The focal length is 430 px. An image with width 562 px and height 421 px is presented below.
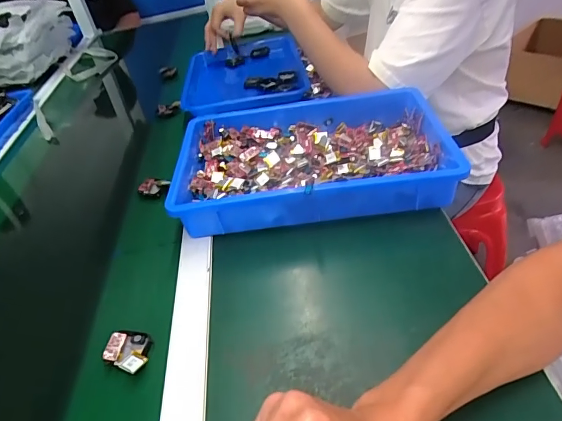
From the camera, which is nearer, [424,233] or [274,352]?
[274,352]

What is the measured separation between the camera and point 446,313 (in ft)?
1.402

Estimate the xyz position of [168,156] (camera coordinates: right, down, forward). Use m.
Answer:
(-0.252, -0.121, 0.971)

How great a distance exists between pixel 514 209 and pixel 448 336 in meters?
1.392

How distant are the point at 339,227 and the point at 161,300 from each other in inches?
9.28

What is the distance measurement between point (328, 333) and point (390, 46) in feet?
1.557

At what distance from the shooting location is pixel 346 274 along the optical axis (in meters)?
0.491

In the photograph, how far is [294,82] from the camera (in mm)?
885

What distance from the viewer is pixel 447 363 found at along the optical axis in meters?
0.329

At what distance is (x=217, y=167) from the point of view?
65.0 centimetres

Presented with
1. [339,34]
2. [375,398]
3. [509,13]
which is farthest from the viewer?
[339,34]

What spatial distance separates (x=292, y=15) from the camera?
69.1 centimetres

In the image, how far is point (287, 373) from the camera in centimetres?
40.4

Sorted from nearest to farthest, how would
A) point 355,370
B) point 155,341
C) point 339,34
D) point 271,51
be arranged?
point 355,370, point 155,341, point 271,51, point 339,34

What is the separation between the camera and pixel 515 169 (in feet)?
5.315

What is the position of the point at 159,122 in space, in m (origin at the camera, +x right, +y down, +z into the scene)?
(-0.251, -0.180, 0.890)

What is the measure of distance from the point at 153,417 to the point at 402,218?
0.365m

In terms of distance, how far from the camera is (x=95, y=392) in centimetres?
43.9

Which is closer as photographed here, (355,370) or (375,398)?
(375,398)

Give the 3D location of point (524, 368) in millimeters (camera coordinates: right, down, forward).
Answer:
(199, 130, 353)

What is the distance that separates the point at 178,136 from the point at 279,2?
0.358m

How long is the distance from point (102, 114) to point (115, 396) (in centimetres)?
148.6

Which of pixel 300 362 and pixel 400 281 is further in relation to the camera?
pixel 400 281
